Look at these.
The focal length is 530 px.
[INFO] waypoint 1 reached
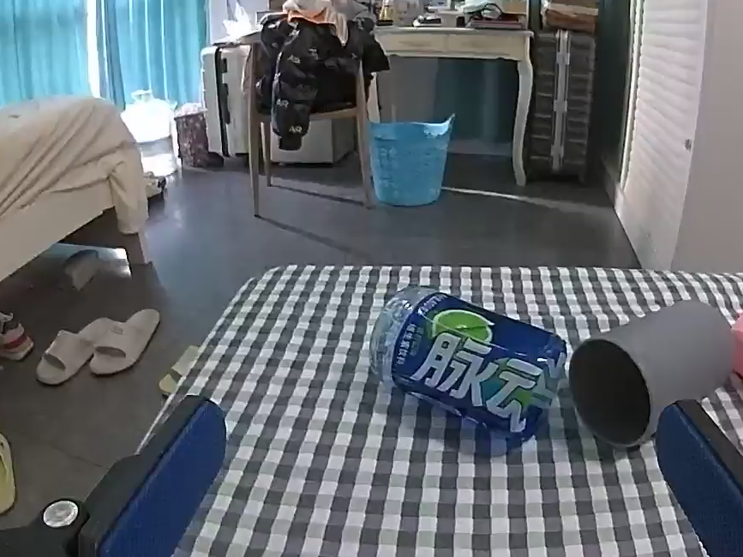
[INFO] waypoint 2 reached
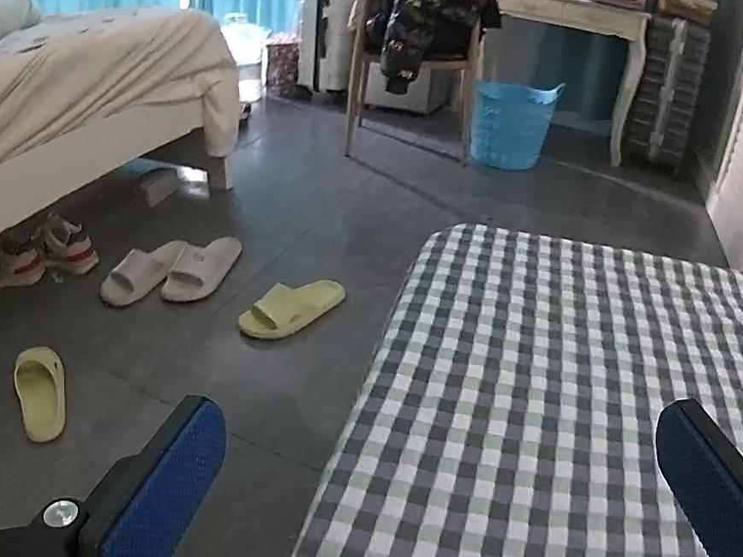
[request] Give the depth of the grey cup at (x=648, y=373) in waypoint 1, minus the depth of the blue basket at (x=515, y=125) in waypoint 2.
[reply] -172.8 centimeters
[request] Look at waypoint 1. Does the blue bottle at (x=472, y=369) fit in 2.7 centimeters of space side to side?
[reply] nope
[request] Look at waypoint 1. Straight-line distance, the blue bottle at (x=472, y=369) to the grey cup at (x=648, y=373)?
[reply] approx. 10.0 centimeters
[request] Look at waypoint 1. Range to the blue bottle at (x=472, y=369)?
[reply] approx. 29.5 centimeters
